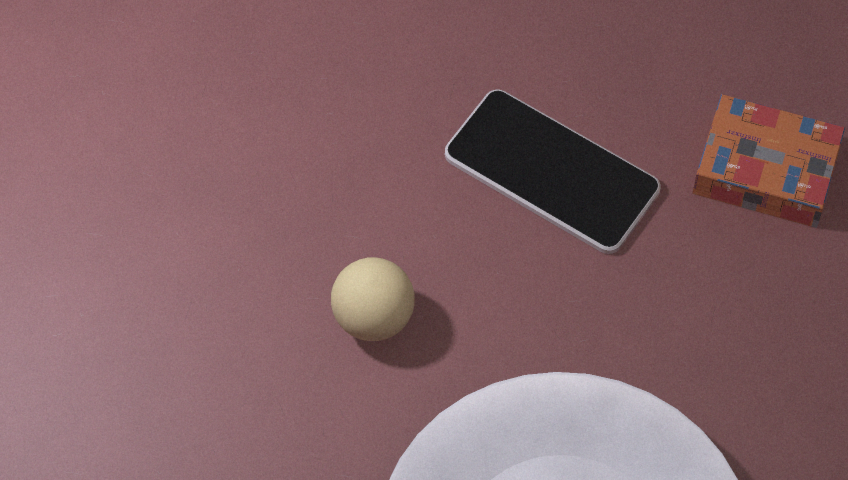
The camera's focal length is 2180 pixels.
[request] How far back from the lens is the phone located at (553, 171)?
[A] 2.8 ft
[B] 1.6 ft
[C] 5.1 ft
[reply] [C] 5.1 ft
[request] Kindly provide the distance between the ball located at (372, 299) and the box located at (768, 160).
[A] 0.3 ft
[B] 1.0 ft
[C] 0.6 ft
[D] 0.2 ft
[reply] [B] 1.0 ft
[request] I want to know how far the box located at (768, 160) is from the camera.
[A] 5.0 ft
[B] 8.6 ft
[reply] [A] 5.0 ft
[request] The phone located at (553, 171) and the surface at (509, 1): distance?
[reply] 0.5 ft.
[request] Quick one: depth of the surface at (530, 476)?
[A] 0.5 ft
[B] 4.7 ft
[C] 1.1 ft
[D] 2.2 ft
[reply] [B] 4.7 ft
